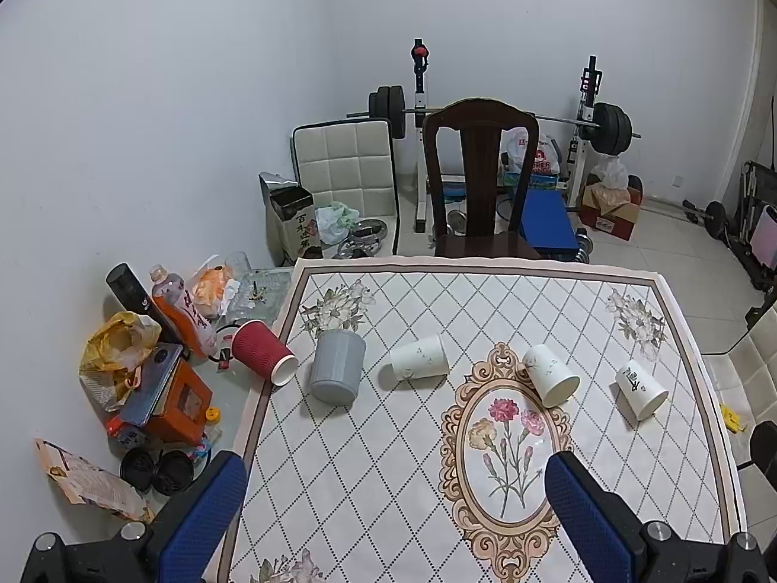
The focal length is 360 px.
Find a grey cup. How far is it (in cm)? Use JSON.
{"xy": [339, 352], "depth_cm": 56.4}
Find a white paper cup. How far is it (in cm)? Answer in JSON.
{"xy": [553, 379], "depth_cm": 51.3}
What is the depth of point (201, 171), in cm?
74.4
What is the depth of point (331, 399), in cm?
57.2
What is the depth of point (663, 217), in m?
2.11
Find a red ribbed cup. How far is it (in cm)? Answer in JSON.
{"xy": [257, 347], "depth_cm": 59.2}
